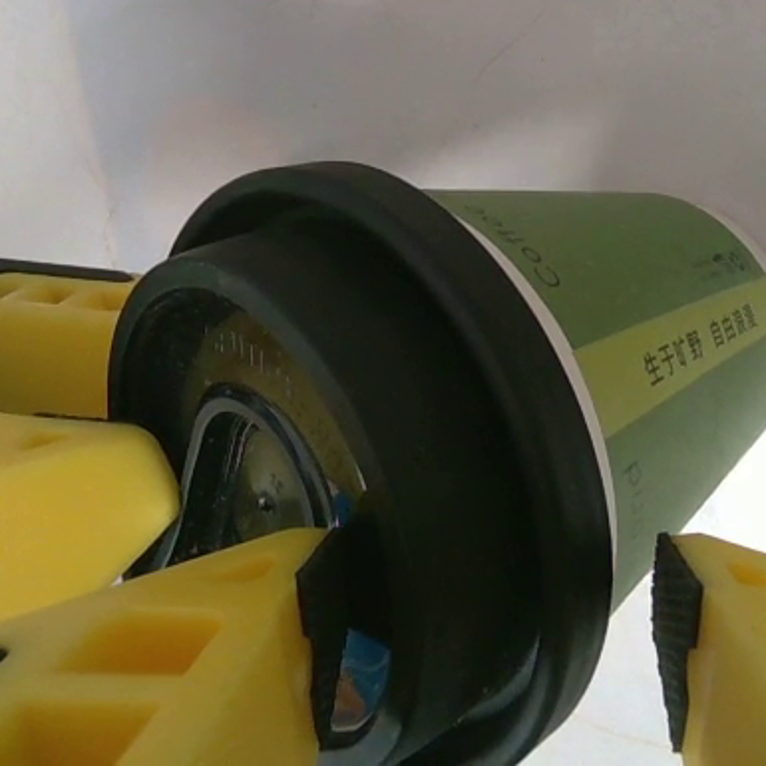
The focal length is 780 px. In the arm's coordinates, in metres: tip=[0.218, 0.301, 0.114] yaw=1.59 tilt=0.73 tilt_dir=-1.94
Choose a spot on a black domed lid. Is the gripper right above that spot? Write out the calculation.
Black domed lid: pixel (436, 406)
Going straight down, the gripper lands at: (504, 568)
Error right in the picture ≈ -0.005 m
Error up in the picture ≈ 0.021 m
Picture right, in the arm's axes = (cos(yaw), sin(yaw)) = (cos(1.59), sin(1.59)) = (-0.019, 1.000)
Picture up, in the arm's axes = (-sin(yaw), cos(yaw)) = (-1.000, -0.019)
Move = error right * picture right + error up * picture up = -0.005 * (-0.019, 1.000) + 0.021 * (-1.000, -0.019) = (-0.021, -0.005) m
New position = tip + move = (0.218, 0.301) + (-0.021, -0.005) = (0.197, 0.296) m
Length of the move = sqrt((-0.021)^2 + (-0.005)^2) = 0.022 m
Lined up (within 0.02 m)? 0.022 >= 0.02, so no
